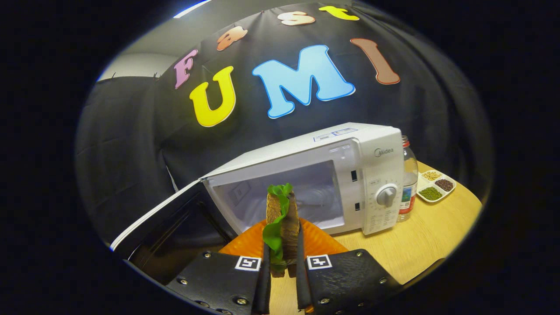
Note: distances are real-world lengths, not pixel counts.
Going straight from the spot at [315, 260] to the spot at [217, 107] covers 715mm.
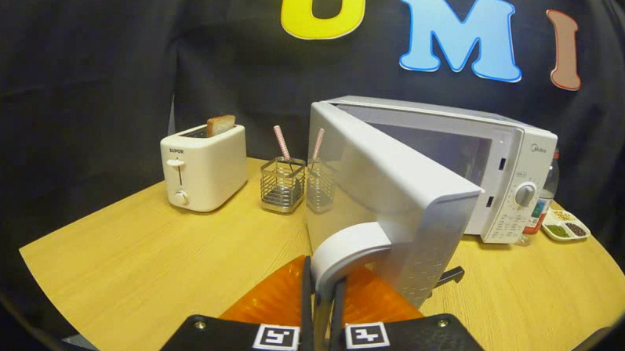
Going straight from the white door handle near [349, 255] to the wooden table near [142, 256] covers 410mm.
